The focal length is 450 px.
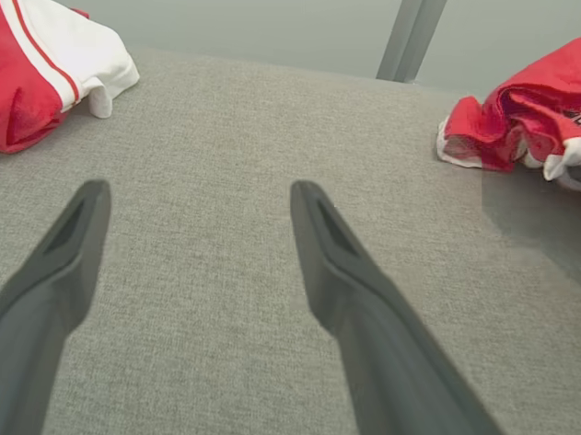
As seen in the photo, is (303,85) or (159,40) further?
(159,40)

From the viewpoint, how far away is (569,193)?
1.157 feet

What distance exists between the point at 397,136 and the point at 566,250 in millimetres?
130

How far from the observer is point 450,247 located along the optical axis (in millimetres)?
281

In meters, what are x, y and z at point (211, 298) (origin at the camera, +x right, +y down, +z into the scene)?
(-0.038, 0.039, 0.219)

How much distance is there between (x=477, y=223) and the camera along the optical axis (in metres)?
0.304

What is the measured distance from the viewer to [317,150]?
33.0cm

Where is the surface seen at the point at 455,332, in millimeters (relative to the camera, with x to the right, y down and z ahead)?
(76, 53, 240)

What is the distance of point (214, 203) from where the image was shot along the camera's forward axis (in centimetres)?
26.5

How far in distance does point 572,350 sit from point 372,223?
108mm

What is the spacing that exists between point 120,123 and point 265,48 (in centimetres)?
51.1

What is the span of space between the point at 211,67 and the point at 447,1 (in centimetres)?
49.4

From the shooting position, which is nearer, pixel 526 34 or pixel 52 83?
pixel 52 83

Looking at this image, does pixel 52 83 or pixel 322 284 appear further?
pixel 52 83

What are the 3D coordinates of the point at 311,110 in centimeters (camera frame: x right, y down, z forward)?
(1.7, -8.8, 37.6)

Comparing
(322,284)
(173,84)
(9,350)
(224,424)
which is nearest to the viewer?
(9,350)

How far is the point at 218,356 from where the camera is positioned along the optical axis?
0.660 feet

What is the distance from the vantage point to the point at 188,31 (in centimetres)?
72.6

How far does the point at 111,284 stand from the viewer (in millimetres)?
210

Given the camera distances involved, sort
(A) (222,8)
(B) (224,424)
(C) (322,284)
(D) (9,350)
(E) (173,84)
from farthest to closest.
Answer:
(A) (222,8) → (E) (173,84) → (B) (224,424) → (C) (322,284) → (D) (9,350)

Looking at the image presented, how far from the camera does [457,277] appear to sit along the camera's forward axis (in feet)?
0.874

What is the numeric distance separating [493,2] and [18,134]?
75.5 centimetres

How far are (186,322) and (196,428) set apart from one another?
4.5 cm
